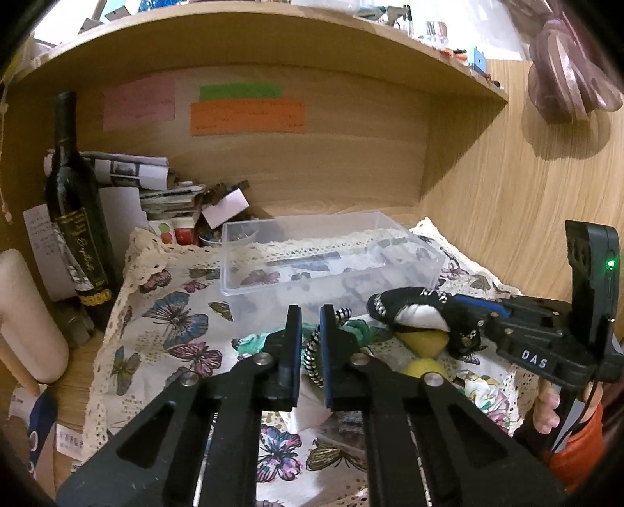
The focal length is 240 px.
From the viewpoint of this shot, is point x=106, y=267 under 95 mm away? No
How far does point x=273, y=256 lie from the point of view of this shot? 382 mm
Check whether the distance from the camera to point x=275, y=168 exceeds 200 mm. Yes
Estimate the camera's range to point x=341, y=421. 157 mm
Point x=305, y=53 is how far from the camera? 263 mm
How far off is point x=344, y=63 from whoever took this picture? 306 mm
